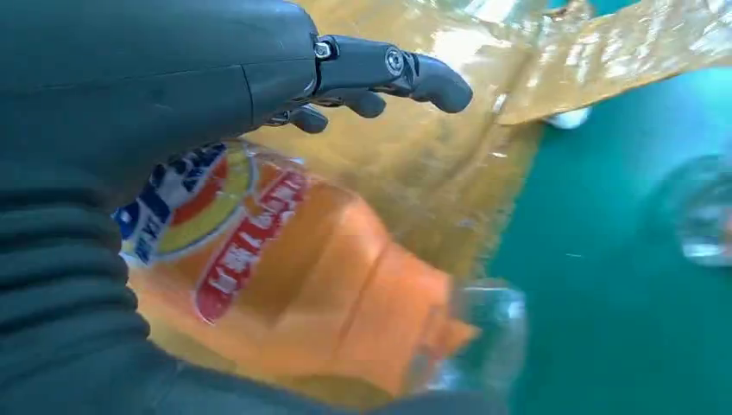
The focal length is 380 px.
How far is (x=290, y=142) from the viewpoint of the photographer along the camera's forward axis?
22.7 centimetres

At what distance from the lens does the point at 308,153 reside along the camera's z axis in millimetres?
225
